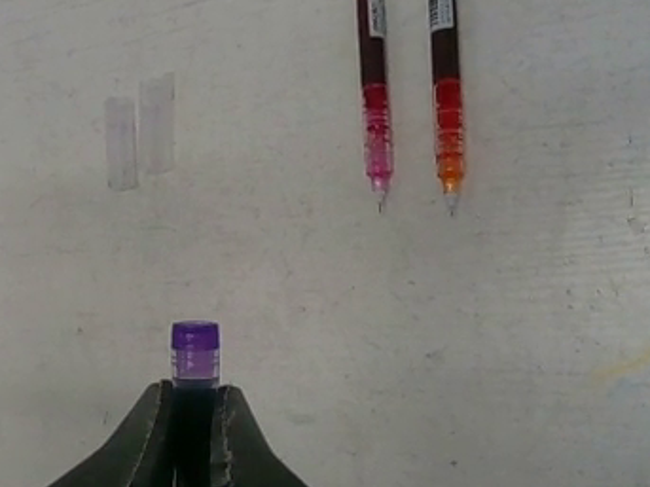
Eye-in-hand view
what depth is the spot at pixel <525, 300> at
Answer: 264 millimetres
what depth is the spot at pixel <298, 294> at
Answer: 300 millimetres
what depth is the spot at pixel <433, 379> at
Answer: 275 millimetres
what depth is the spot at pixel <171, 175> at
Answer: 333 millimetres
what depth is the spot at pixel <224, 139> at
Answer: 323 millimetres
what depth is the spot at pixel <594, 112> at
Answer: 262 millimetres
